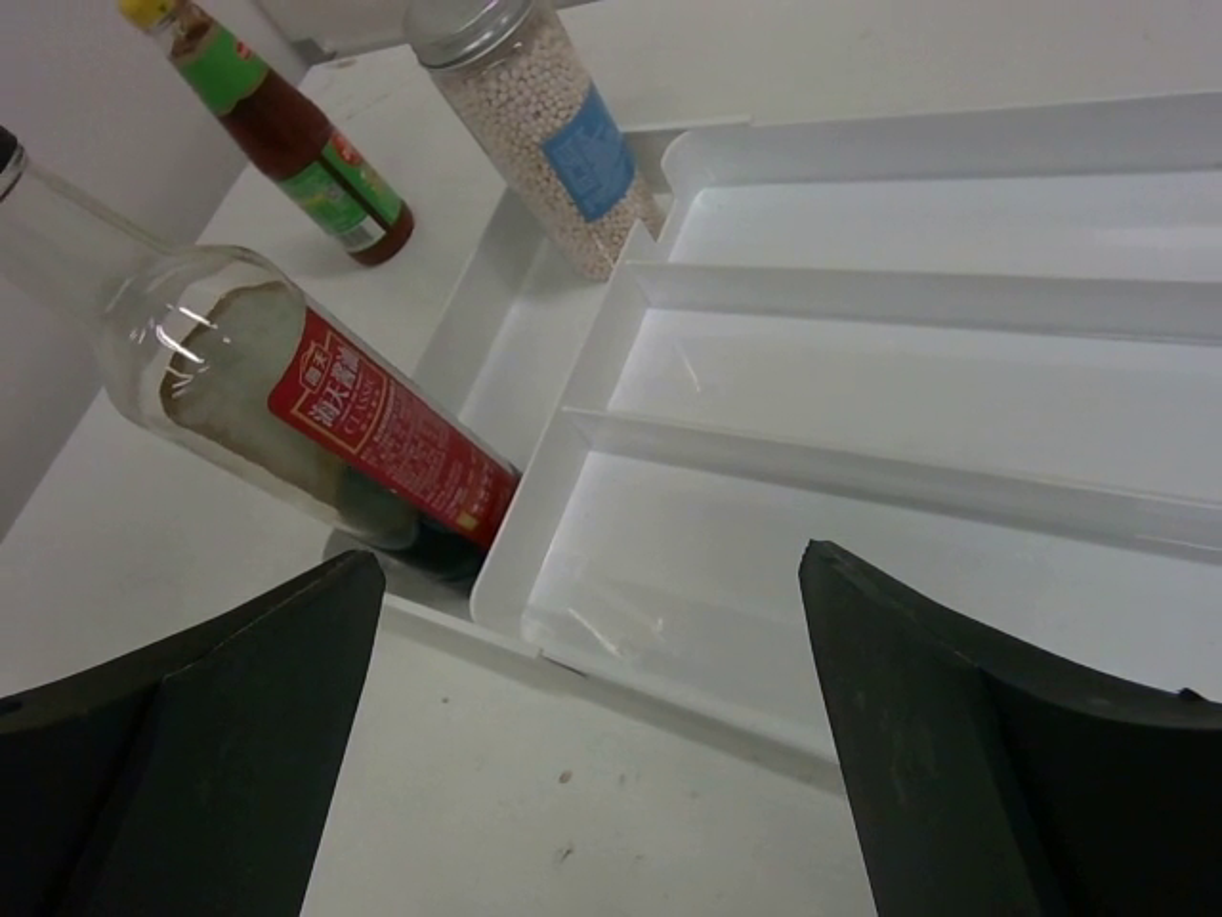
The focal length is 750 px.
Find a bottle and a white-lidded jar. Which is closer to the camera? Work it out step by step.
Bottle: pixel (291, 142), depth ≈ 43.2 cm
White-lidded jar: pixel (503, 62), depth ≈ 29.8 cm
Comparison: 29.8 < 43.2
Closer to the camera: white-lidded jar
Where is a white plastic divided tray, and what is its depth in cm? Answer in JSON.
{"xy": [919, 342], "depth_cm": 31.0}
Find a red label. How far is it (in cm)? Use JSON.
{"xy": [333, 392], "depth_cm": 23.9}
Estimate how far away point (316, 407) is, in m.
0.236
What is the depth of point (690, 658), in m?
0.293
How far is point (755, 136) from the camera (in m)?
0.361
